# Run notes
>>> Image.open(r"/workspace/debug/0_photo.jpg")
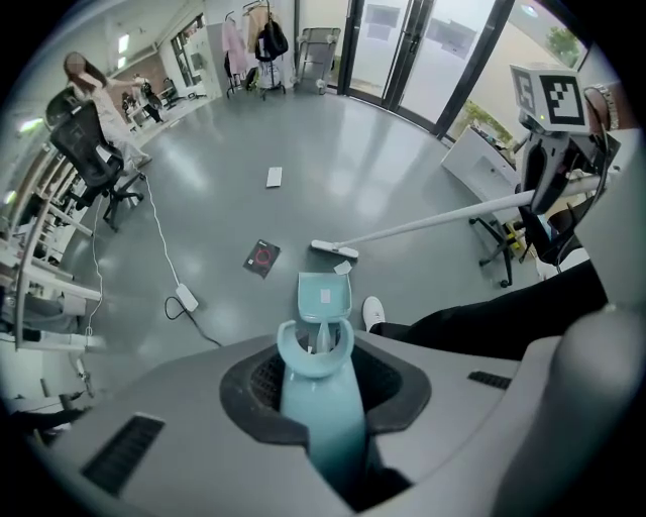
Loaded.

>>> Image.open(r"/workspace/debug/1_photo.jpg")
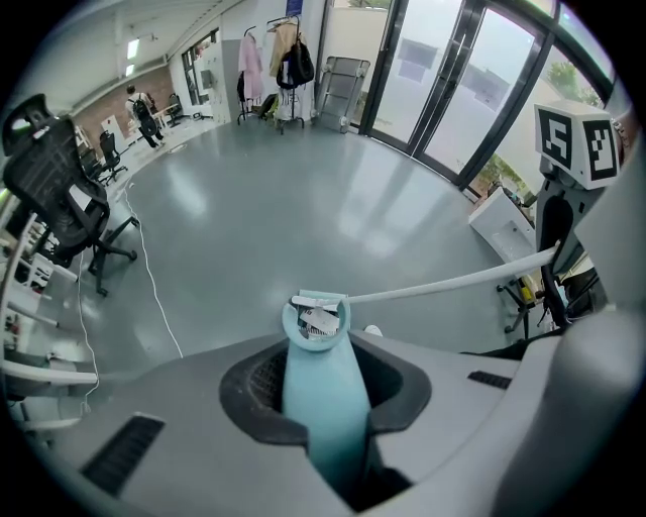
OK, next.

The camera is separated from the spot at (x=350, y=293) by seventy-eight centimetres.
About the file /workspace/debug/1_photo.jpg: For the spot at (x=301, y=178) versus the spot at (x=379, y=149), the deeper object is the spot at (x=379, y=149).
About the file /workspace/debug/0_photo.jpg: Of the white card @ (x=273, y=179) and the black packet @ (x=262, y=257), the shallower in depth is the black packet.
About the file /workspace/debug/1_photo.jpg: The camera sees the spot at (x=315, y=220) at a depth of ninety-eight centimetres.
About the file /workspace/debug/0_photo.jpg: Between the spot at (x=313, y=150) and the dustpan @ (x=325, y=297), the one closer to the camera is the dustpan @ (x=325, y=297).
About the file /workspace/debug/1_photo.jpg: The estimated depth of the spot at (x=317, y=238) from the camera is ninety-one centimetres.
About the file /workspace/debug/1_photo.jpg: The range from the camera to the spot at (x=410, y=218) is one hundred thirteen centimetres.
